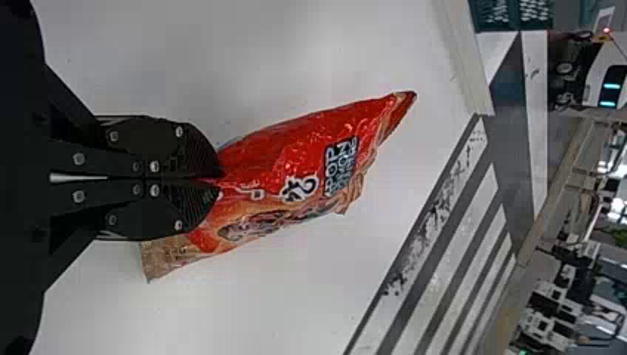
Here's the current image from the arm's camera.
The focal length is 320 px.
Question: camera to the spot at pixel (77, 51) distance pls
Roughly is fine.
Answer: Its depth is about 8 inches.

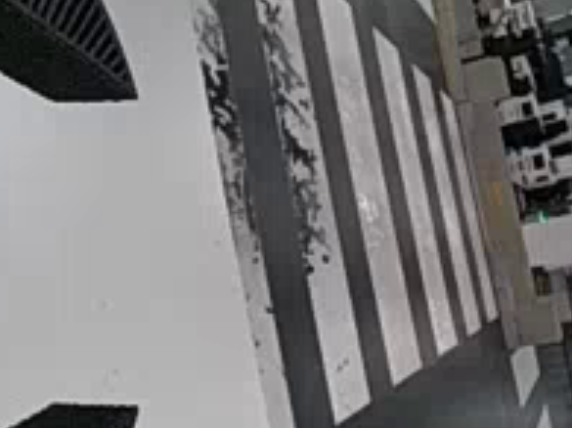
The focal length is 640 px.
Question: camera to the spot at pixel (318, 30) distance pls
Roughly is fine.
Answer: Its depth is about 131 inches.

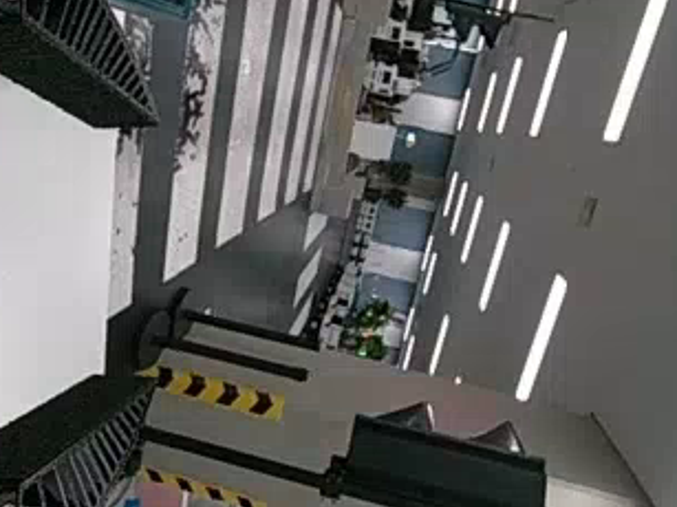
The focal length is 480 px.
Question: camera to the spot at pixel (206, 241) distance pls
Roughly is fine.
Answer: Its depth is about 124 inches.

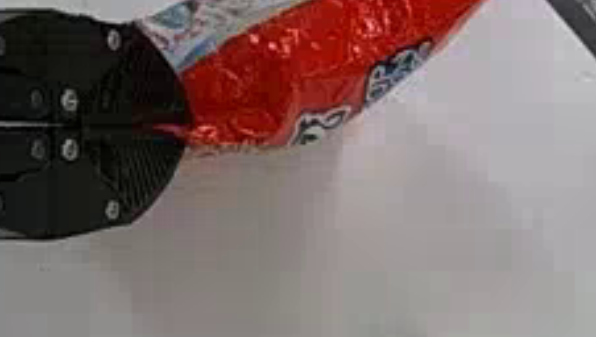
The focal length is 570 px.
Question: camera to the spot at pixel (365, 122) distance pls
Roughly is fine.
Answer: Its depth is about 15 inches.

